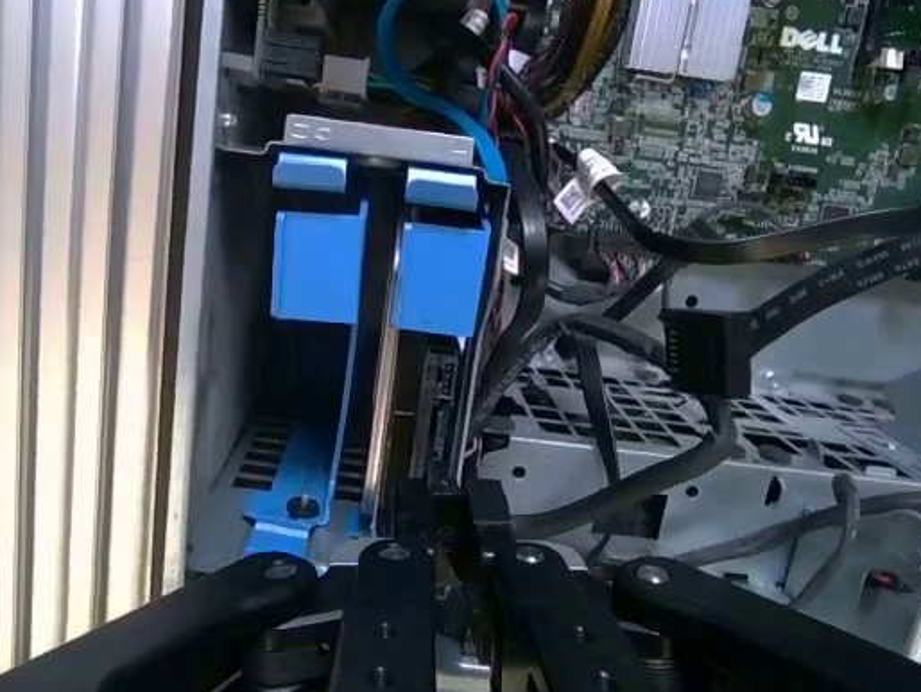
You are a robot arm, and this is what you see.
Vertical direction of the black connector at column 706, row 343 from the motherboard at column 835, row 119 in the frame: down
The direction the motherboard at column 835, row 119 must move sideways to be horizontally centred in the image is left.
In terms of distance from the viewer, the motherboard at column 835, row 119 is, compared with the black connector, farther.
For it to be horizontally centred in the picture, the black connector would have to travel to the left.
